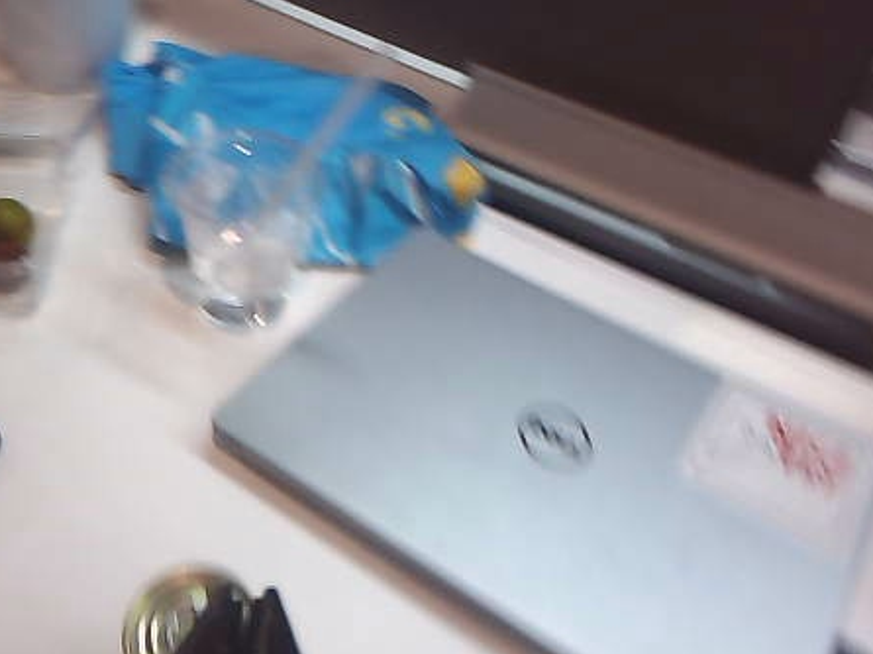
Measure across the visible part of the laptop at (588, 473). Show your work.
Physical size: about 31.3 cm
Opposite edges: (330, 312), (836, 628)
Size in pixels = sqrt((836 - 330)^2 + (628 - 312)^2) = 597 px
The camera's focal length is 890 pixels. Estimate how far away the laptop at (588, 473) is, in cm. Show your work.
Depth = focal length * physical size / size in pixels = 890 * 31.3 / 597 = 46.7 cm
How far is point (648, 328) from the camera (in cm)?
59.6
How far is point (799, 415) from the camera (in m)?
0.528
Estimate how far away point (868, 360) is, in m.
0.595
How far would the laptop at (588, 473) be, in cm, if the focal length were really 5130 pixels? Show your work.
Depth = focal length * physical size / size in pixels = 5130 * 31.3 / 597 = 269.0 cm
